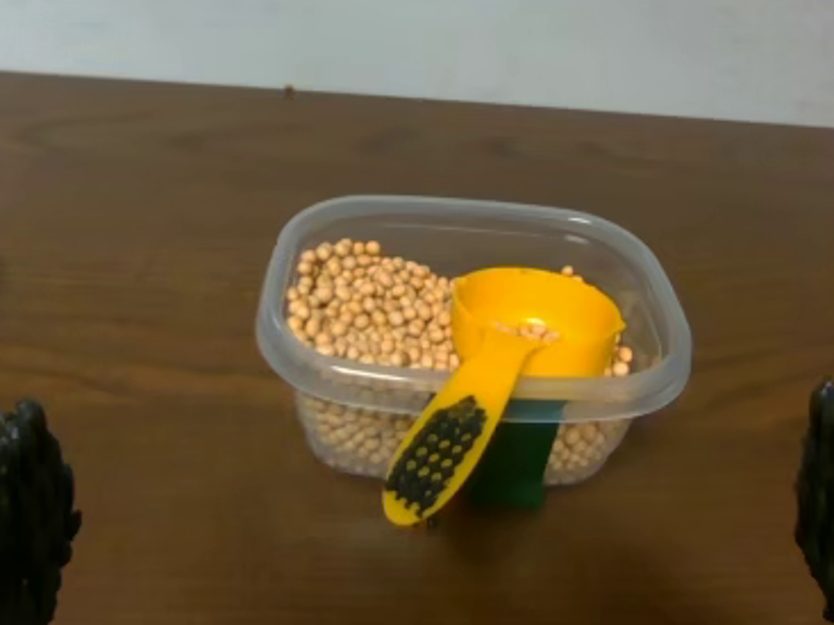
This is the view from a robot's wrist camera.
Input: Estimate how far the scoop at column 510, row 296 sits to the left or right of the gripper tips. Give it in millimeters. No need to be exact. Digits only. Positive means right.
Output: +38
Input: The scoop at column 510, row 296 — depth, in millimeters? No need to be exact. Digits only.
Output: 312
Input: For the container at column 360, row 401, what's the left/right correction for the gripper, in millimeters? No need to be exact. Digits only. Positive means right.
Output: -19
Input: In gripper-forward terms, how far away is the container at column 360, row 401 from the tips, in millimeters? No need to be exact. Digits only.
Output: 119
